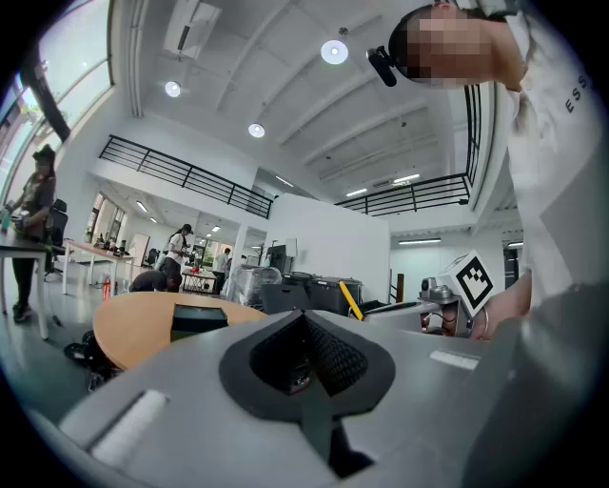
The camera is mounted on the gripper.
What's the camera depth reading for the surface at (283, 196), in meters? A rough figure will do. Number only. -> 4.8
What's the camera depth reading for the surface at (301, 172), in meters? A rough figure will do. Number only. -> 6.5
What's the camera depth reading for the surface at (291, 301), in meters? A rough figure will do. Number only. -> 1.3
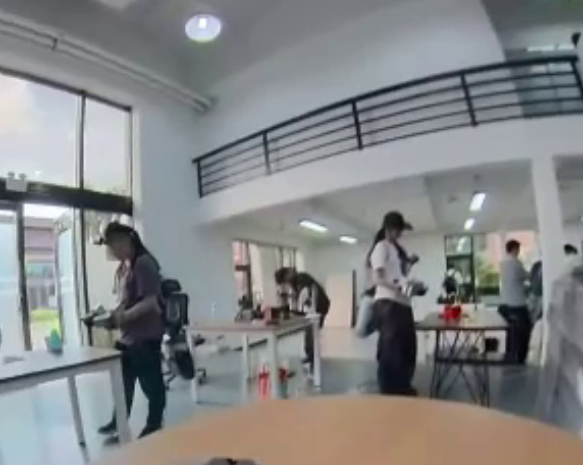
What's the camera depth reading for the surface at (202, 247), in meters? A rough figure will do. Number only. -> 5.5
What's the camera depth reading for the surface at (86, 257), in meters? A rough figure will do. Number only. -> 3.8
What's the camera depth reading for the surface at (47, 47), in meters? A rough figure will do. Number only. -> 3.4
